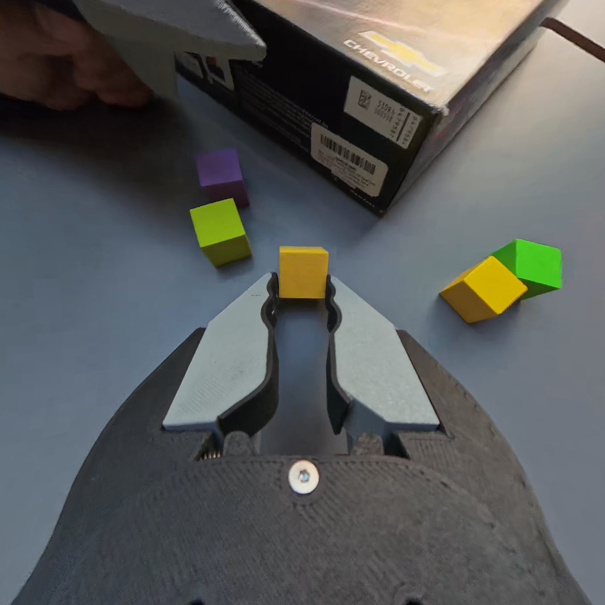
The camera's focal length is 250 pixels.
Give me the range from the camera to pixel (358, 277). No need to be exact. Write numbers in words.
Sixteen centimetres.
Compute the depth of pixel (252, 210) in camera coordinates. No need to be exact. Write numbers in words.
Seventeen centimetres.
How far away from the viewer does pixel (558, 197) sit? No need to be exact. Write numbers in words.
Nineteen centimetres.
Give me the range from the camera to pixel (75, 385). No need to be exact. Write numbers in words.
Fourteen centimetres.
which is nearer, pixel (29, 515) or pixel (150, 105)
Pixel (29, 515).
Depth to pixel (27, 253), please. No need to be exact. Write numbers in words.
Sixteen centimetres.
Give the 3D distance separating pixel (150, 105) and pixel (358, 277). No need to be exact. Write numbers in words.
Twenty-one centimetres.
